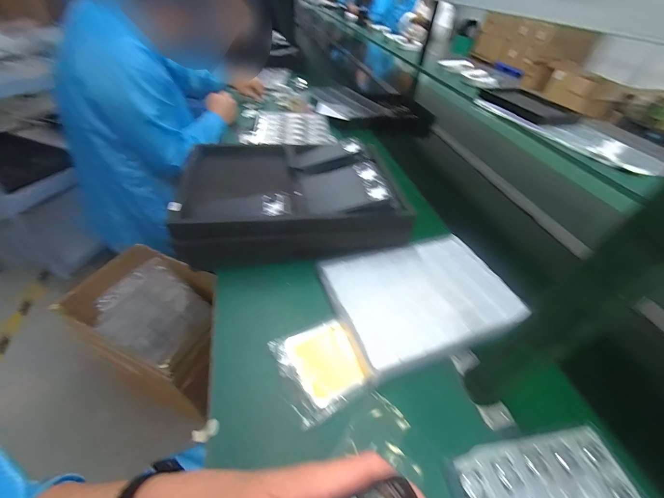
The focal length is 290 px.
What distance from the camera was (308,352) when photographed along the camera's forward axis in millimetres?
408

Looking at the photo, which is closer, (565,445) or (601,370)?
(565,445)

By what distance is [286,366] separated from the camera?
1.274ft

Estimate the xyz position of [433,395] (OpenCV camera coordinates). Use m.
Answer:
(0.137, 0.198, 0.386)

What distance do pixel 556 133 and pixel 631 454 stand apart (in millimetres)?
1214

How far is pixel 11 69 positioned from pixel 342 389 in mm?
1801

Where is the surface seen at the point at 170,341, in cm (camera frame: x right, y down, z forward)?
(-50.5, 29.0, 89.1)

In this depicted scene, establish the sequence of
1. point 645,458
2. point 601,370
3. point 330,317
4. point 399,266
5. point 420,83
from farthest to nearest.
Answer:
point 420,83 > point 601,370 > point 645,458 > point 399,266 > point 330,317

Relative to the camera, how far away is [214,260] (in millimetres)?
513

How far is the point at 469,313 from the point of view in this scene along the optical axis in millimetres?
469

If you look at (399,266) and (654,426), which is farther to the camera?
(654,426)

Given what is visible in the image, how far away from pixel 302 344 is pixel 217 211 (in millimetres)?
266

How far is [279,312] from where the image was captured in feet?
1.51

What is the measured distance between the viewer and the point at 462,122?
1.47 metres

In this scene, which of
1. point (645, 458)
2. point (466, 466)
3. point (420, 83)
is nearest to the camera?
point (466, 466)

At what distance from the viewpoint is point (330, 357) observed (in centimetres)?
41.1

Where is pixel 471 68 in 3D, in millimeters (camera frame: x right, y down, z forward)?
(892, -1154, 1823)

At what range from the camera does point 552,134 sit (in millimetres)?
1261

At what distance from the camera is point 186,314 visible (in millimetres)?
918

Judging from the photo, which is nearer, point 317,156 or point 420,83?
point 317,156

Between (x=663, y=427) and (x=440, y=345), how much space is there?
1.03m

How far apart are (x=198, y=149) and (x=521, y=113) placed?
162.7cm

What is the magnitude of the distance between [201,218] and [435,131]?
976mm
